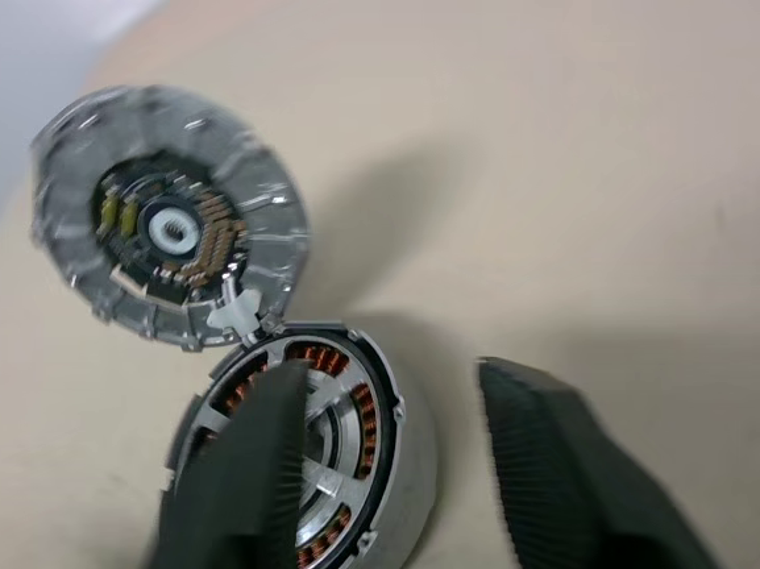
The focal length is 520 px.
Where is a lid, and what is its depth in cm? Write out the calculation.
Location: (170, 217)
Edge pixels: (34, 160), (301, 269)
Span in the image = sqrt((301 - 34)**2 + (269 - 160)**2) = 288 px
Actual span ~ 8.7 cm
Distance = focal length * actual span / span in the image = 520 * 8.7 / 288 = 15.7 cm
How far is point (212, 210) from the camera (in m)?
0.17
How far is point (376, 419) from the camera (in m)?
0.14
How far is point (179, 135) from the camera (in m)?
0.15
